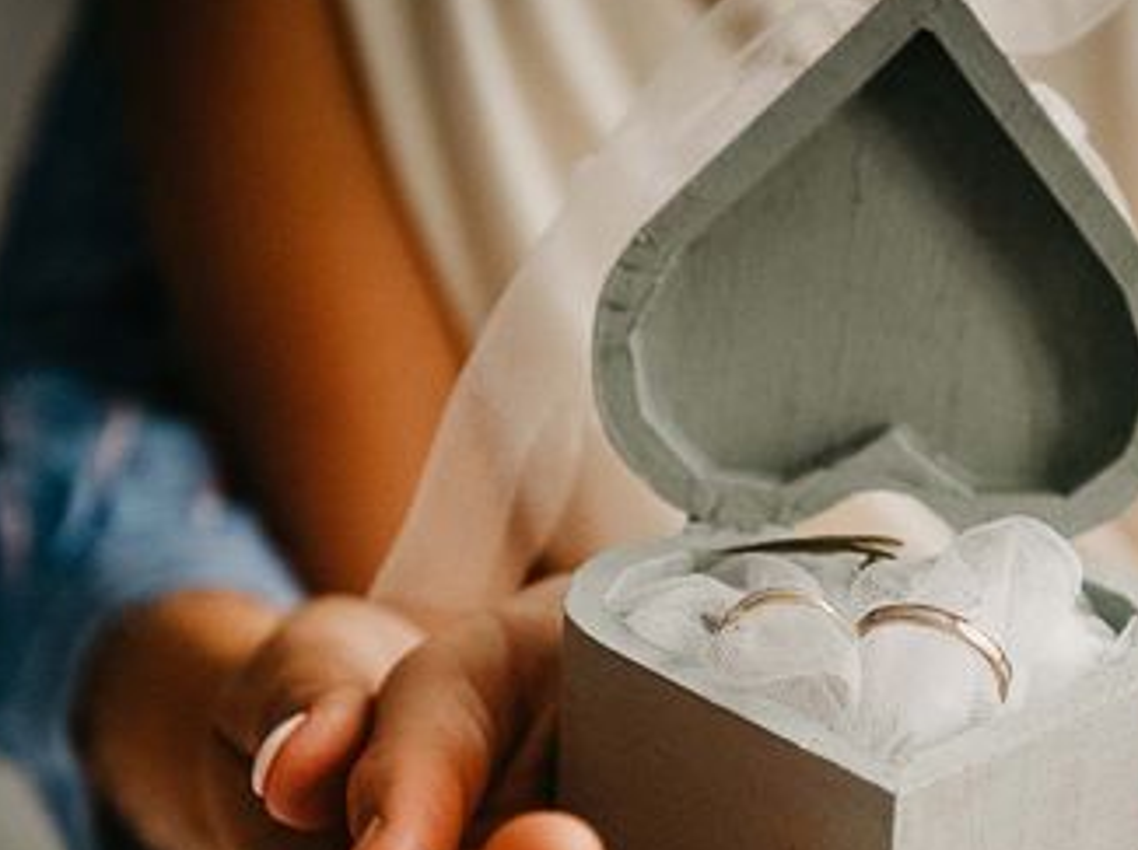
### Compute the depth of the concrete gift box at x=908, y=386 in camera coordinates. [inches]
~18.8 in

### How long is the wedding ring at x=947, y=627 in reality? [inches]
~0.8 in

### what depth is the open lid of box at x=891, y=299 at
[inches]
~18.5 in

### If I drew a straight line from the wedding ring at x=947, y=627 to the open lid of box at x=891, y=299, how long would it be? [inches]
~2.2 in

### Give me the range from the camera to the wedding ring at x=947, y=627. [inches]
~17.2 in

